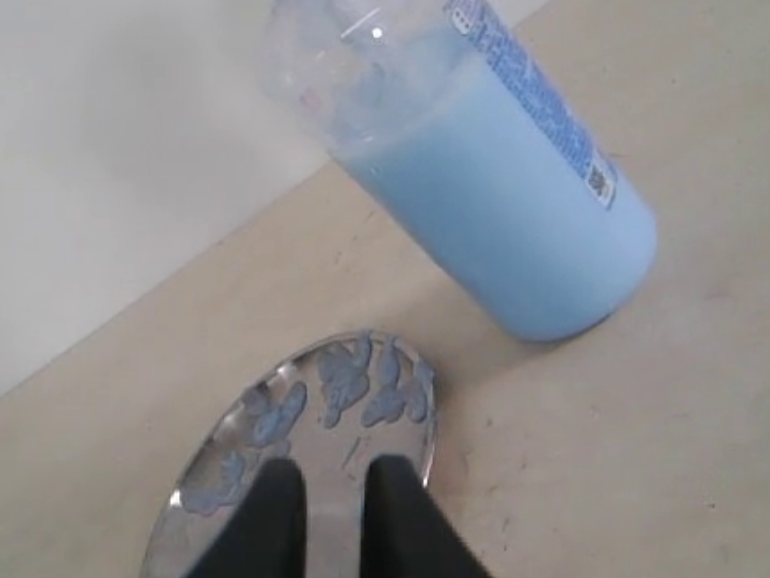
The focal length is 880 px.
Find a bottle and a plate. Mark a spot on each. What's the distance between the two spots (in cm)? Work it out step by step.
Bottle: at (503, 194), depth ~ 35.0 cm
Plate: at (336, 426), depth ~ 47.6 cm
Offset in the image plane ~ 13.0 cm
Depth offset = 47.6 - 35.0 = 12.6 cm
Distance = sqrt(offset in the image plane**2 + depth offset**2) = sqrt(13.0**2 + 12.6**2) = 18.1 cm
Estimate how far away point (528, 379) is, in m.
0.396
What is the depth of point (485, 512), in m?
0.363
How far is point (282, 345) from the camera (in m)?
0.585
